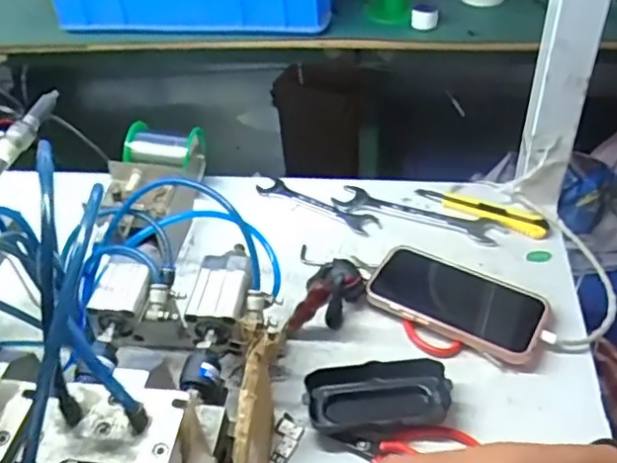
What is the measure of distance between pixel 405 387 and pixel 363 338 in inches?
2.51

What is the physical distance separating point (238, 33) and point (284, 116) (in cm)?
102.5

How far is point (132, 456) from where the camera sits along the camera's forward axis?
268mm

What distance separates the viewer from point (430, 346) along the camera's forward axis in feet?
1.700

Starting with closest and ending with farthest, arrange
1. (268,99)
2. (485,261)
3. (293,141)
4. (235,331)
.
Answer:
(235,331)
(485,261)
(293,141)
(268,99)

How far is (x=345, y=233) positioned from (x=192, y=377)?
0.888 ft

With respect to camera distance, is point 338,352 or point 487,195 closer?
point 338,352

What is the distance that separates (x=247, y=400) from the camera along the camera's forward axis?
0.387m

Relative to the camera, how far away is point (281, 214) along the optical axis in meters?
0.667

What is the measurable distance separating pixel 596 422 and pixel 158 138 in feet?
1.645

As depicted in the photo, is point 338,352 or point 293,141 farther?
point 293,141

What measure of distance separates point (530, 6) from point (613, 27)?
9.5cm

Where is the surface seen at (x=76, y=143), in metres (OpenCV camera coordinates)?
(-0.477, -0.180, 1.249)

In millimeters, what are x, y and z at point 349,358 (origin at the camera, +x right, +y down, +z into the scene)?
(35, 109, 523)

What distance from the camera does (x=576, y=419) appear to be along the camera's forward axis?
0.467m

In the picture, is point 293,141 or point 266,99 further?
point 266,99

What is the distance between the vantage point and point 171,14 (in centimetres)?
67.4

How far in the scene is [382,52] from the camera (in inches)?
26.32

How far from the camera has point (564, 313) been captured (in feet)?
1.756

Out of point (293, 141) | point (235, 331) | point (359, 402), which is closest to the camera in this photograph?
point (235, 331)

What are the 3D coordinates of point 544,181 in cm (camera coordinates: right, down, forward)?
(23.9, -5.1, 61.6)

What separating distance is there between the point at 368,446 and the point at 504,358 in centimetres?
13.4

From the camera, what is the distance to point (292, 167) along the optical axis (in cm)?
181.3
